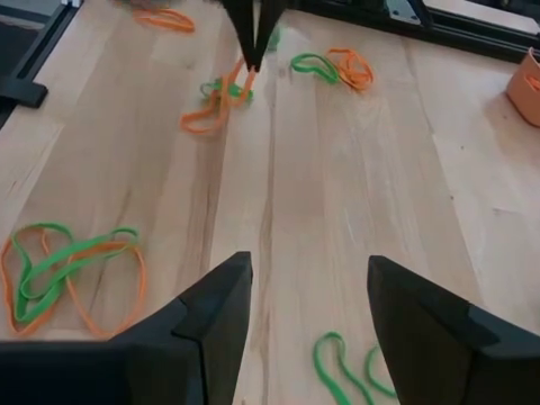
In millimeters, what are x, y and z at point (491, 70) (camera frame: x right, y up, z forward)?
(336, 201, 541)

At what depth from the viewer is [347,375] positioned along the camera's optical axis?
9.79 inches

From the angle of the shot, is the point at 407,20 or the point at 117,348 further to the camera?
the point at 407,20

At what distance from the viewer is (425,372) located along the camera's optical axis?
0.236 feet

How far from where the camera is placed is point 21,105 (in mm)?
322

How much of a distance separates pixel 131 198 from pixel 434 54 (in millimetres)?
479

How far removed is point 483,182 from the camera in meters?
0.39

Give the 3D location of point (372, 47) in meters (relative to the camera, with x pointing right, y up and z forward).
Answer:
(0.144, 0.216, 0.504)

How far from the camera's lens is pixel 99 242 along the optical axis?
263 millimetres

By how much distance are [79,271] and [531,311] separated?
36.7cm

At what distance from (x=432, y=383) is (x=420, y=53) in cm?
55.2

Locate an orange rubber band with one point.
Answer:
[212,110]

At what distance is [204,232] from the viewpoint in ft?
0.95

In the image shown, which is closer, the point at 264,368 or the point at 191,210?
the point at 264,368

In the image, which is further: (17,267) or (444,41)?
(444,41)

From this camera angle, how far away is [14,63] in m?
0.35

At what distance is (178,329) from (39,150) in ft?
0.99

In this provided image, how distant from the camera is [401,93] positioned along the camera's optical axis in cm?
45.3
